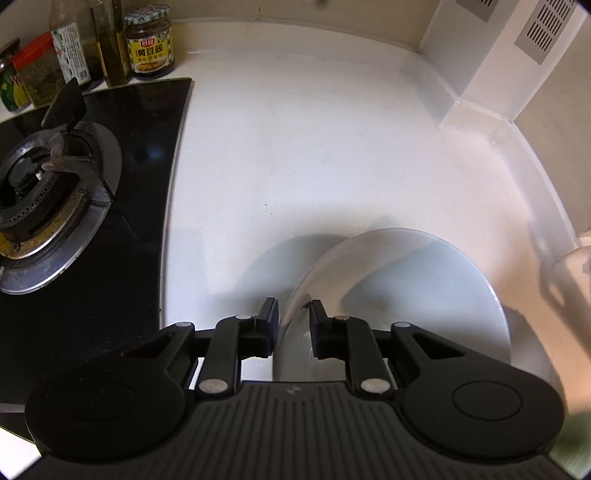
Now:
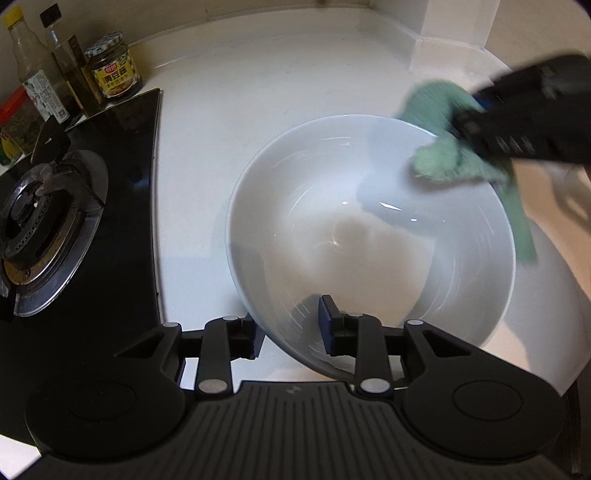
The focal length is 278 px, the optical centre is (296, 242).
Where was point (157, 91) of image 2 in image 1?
[189, 80]
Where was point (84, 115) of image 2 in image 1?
[105, 83]
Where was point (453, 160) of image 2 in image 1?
moved
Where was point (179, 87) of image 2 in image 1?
[212, 83]
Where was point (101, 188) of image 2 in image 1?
[112, 175]
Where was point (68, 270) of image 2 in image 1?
[64, 258]
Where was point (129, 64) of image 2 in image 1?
[167, 43]
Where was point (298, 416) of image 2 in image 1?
on the gripper
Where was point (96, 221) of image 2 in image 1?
[102, 213]
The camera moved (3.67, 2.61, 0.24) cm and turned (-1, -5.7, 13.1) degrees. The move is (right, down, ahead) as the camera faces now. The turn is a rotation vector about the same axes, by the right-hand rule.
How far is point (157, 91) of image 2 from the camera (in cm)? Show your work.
Same point in image 1: (189, 80)
Lens distortion: too large to triangulate
Estimated depth ≈ 29.8 cm
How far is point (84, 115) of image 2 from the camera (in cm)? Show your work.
Same point in image 1: (105, 83)
Lens distortion: too large to triangulate
Estimated depth ≈ 29.4 cm
